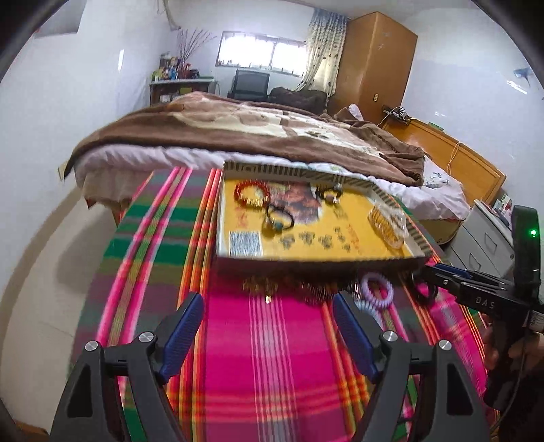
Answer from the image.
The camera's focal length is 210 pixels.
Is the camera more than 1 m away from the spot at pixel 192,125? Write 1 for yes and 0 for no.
0

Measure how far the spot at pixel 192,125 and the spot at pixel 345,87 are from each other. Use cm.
Around 208.1 cm, point to point.

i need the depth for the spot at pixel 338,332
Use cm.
I'd estimate 18.5 cm.

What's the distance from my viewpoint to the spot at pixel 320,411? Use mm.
About 123 mm from the camera.

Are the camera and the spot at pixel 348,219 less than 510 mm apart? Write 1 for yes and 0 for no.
1

